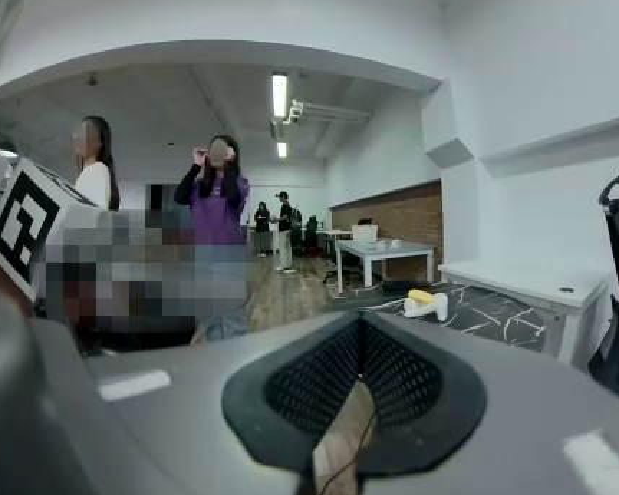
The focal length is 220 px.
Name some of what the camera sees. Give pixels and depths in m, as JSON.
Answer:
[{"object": "soap", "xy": [420, 296], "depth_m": 0.698}]

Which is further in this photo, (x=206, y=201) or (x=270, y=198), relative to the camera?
(x=270, y=198)

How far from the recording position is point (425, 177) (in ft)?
6.078

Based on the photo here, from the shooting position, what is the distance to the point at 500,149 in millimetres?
936

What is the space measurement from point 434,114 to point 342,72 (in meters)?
0.804

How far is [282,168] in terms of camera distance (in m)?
6.319

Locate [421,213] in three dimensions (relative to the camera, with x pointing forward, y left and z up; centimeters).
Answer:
(218.0, -124.2, 36.3)

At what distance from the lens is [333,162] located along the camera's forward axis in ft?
18.696

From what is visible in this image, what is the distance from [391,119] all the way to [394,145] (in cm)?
40.1

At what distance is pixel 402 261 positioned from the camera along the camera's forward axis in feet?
8.839

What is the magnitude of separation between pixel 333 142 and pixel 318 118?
2013 millimetres

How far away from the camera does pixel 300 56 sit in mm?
1131

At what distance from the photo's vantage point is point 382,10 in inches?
40.08

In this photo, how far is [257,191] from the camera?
6.384 metres

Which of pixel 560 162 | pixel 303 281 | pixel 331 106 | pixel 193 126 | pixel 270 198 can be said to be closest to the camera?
pixel 560 162

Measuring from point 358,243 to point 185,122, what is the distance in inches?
197.25

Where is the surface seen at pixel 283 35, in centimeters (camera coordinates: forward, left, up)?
(100.8, 24.5, 131.6)

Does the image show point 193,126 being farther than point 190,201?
Yes
